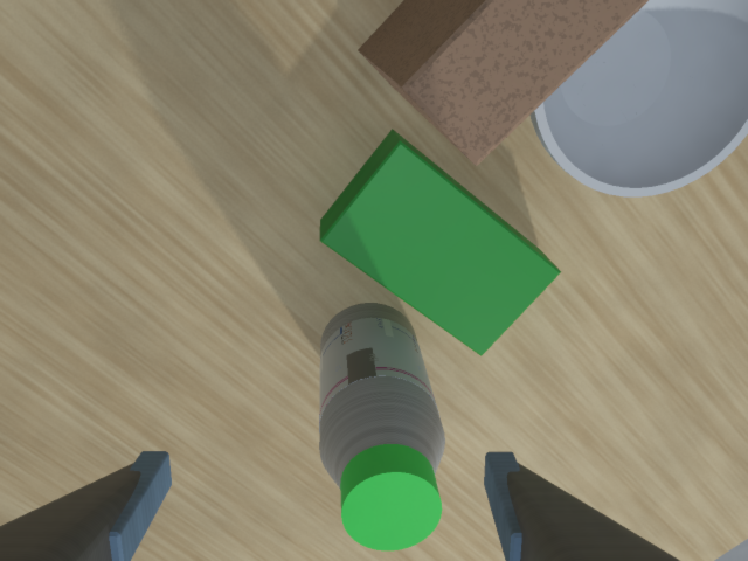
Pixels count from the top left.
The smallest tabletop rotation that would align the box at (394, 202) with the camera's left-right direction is 39°.
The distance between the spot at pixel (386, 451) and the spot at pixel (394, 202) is 8.8 cm.
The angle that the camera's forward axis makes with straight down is 23°.
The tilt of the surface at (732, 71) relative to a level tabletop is 67°.
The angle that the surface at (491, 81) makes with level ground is 0°.
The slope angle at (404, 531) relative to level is 0°.
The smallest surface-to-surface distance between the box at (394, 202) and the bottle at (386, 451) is 1.2 cm.
